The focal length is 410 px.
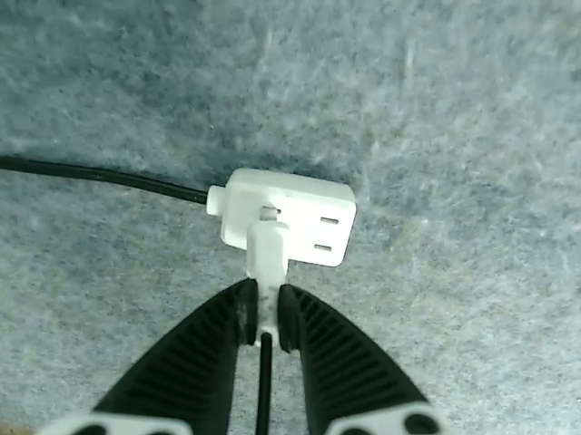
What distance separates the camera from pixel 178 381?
87mm

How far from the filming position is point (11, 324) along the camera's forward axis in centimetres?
19.6

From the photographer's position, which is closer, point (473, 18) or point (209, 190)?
point (473, 18)

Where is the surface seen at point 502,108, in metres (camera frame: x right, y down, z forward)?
(0.074, -0.041, 0.152)

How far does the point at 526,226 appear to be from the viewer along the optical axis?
17.2 centimetres

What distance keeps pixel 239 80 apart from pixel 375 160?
0.194 feet

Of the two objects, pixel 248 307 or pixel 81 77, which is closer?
pixel 248 307

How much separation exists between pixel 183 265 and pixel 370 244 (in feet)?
0.272

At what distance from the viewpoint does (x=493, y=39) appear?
141 millimetres

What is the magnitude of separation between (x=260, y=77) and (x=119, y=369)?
0.163m

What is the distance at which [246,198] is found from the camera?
0.153 m

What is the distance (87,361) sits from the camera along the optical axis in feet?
0.679

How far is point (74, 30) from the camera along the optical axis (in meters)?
0.137

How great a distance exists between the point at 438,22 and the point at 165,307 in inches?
6.45

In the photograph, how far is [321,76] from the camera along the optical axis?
14.5cm

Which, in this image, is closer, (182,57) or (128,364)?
(182,57)

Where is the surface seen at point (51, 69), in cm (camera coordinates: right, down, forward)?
(-8.7, -5.2, 14.2)

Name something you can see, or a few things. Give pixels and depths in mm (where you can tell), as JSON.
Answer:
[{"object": "white plug", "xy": [268, 249], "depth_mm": 134}, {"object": "black cord", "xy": [101, 175]}, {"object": "socket", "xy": [318, 204], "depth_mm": 152}]
